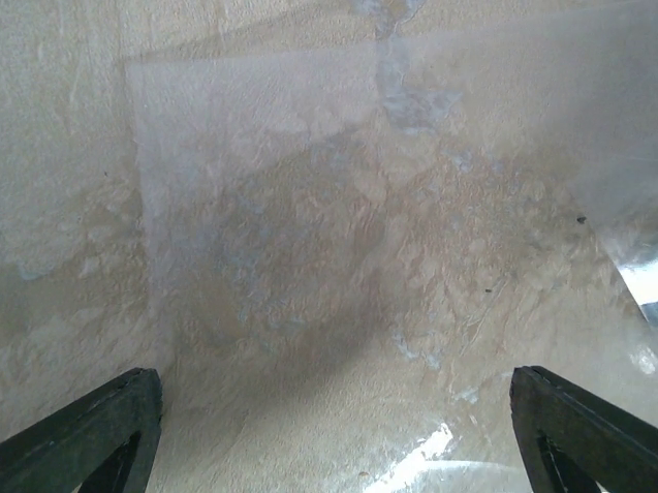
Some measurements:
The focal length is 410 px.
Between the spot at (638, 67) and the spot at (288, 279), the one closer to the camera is the spot at (288, 279).
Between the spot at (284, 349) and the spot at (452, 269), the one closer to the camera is the spot at (284, 349).
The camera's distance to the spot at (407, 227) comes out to 5.0 inches.
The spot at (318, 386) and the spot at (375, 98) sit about 3.5 inches from each other.
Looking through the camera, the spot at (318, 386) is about 4.5 inches away.
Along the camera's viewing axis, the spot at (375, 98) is 5.0 inches out.
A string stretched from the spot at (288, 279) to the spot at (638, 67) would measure 7.2 inches.
